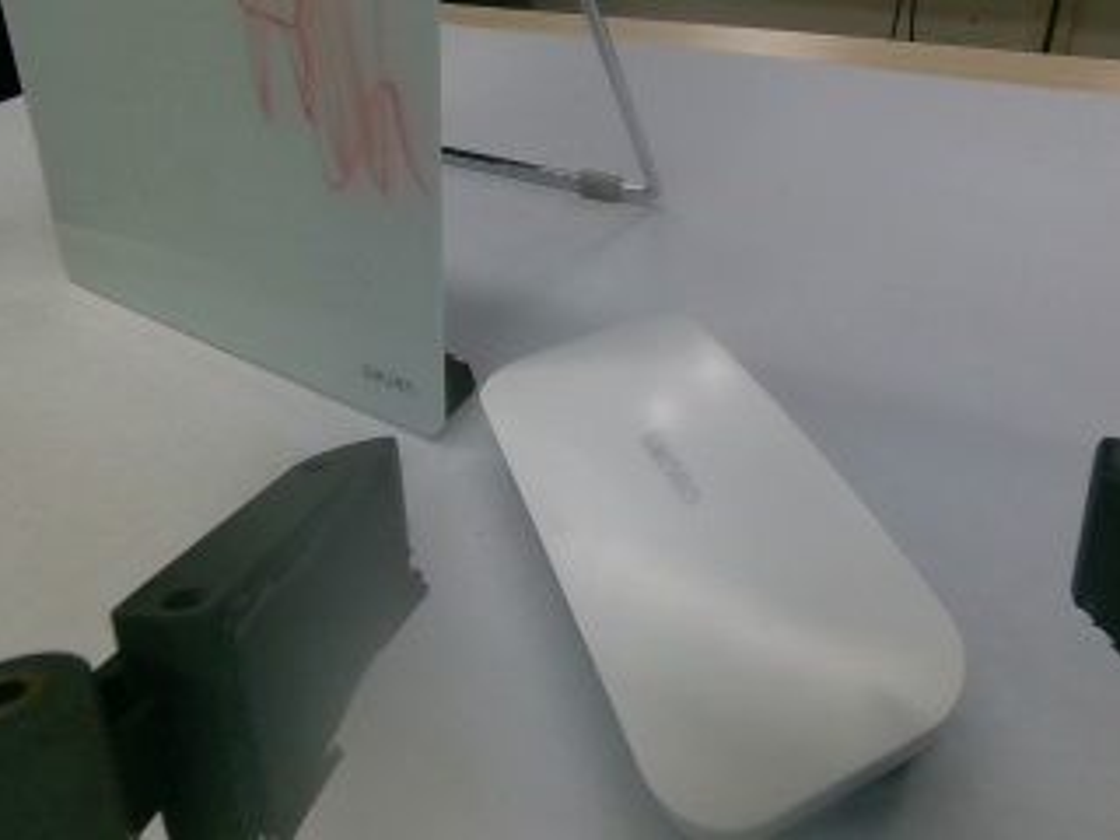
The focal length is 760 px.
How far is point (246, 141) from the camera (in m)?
0.215
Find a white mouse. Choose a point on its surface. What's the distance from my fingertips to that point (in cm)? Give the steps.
Where the fingertips would meet: at (730, 478), depth ~ 11.2 cm
White mouse: at (771, 638), depth ~ 14.2 cm
Forward = object depth - fingertip depth = 14.2 - 11.2 = 3.0 cm
Right of the fingertips ~ 1.0 cm
Down from the fingertips ~ 3.2 cm
Straight-line distance = sqrt(forward**2 + right**2 + down**2) = sqrt(3.0**2 + 1.0**2 + 3.2**2) = 4.5 cm
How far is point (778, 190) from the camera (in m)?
0.305
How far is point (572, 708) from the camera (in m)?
0.154
